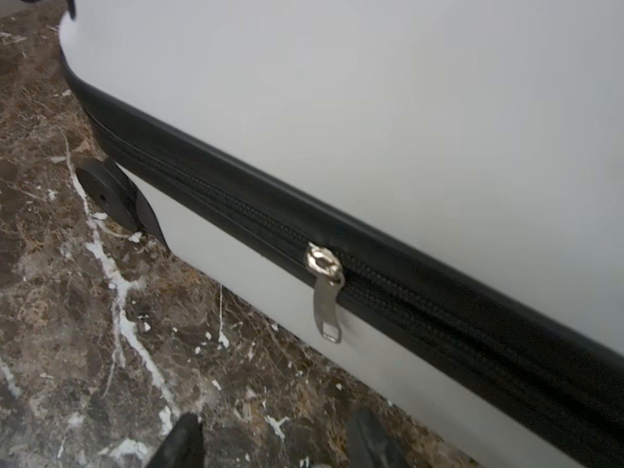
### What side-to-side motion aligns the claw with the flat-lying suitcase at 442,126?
right by 3.4 cm

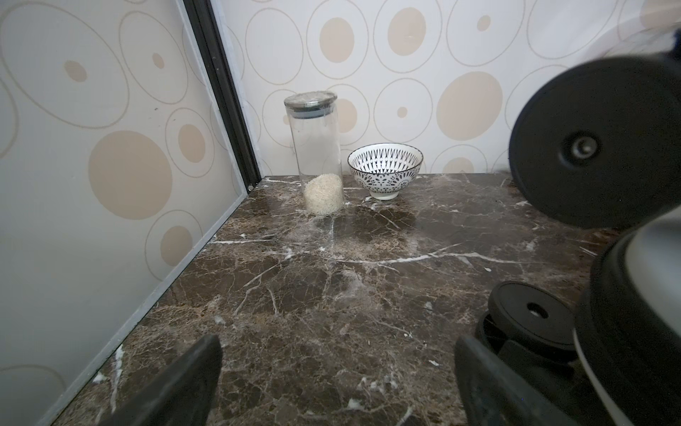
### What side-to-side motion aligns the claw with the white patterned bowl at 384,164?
right by 8.2 cm

